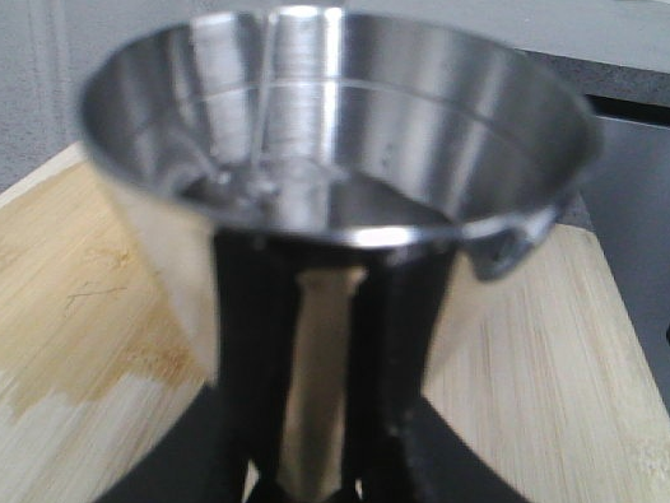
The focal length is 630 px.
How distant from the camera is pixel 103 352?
0.687 feet

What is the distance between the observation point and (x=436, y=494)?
0.07m

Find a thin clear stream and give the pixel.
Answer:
(265, 80)

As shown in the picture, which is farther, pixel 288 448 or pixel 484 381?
pixel 484 381

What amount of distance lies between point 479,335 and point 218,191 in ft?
0.50

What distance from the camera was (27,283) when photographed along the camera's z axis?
0.767 ft

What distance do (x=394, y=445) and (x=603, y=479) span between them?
134 millimetres

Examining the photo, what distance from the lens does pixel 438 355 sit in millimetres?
232

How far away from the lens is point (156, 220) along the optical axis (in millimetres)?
68

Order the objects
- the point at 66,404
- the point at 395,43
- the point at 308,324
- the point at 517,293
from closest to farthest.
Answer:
the point at 308,324, the point at 395,43, the point at 66,404, the point at 517,293

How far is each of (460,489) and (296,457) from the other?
2.5cm

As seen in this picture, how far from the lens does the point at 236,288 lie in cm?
6.7

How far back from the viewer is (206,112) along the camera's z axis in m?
0.12

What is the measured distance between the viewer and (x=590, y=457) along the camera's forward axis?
0.659ft

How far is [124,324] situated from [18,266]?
0.06 meters

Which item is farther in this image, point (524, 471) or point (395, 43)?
point (524, 471)

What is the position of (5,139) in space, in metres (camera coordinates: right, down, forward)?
(-0.198, -0.067, 0.371)

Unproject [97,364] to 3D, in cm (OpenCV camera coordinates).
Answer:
(-7.7, 3.7, 20.5)
